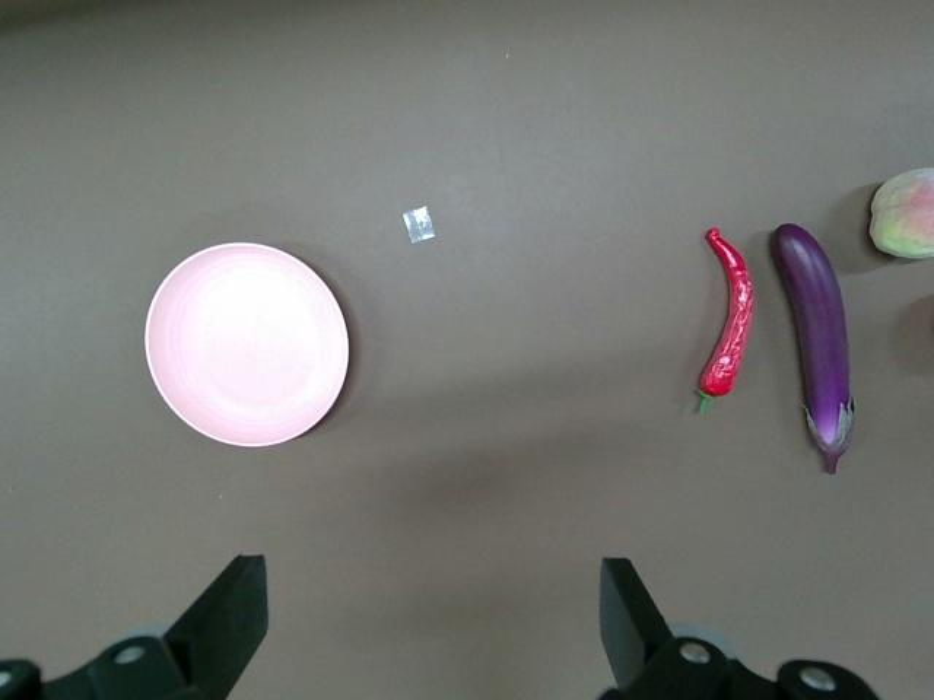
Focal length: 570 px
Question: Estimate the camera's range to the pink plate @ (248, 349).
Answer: 22.1 inches

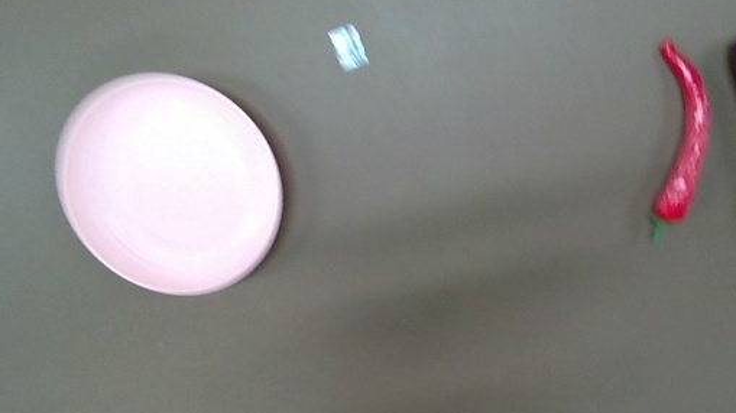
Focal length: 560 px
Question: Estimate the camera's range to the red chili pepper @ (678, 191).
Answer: 19.9 inches

